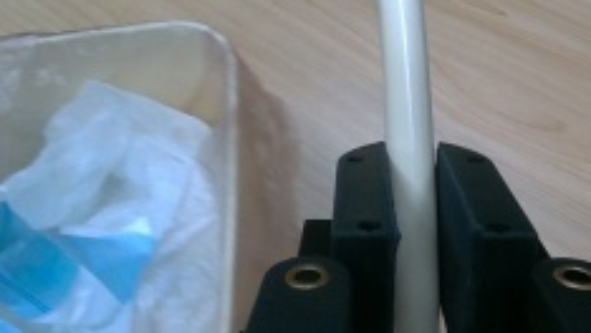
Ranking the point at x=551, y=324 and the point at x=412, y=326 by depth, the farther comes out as the point at x=412, y=326.
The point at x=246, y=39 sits 39.0 centimeters from the camera.
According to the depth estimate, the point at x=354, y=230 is 7.6 centimeters from the camera.
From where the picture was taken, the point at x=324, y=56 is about 36.7 centimeters away.
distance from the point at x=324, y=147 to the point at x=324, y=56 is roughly 7.1 centimeters
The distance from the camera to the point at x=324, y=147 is 33.1 centimeters.
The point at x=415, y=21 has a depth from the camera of 10.2 centimeters.
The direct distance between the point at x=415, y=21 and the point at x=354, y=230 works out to 4.7 centimeters.
